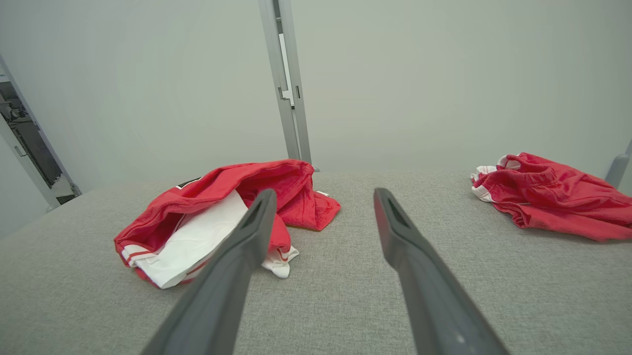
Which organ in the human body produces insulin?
The pancreas.

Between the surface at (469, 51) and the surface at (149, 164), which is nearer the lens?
surface at (469, 51)

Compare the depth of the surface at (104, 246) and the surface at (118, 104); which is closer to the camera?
surface at (104, 246)

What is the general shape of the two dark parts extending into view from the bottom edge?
Long and tapered.

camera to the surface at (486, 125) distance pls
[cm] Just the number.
68.6

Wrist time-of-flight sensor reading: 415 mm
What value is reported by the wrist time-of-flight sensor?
The wrist time-of-flight sensor reports 415 mm.

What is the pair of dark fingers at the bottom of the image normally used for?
Gripping and holding objects.

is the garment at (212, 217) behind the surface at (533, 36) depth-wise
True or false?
False.

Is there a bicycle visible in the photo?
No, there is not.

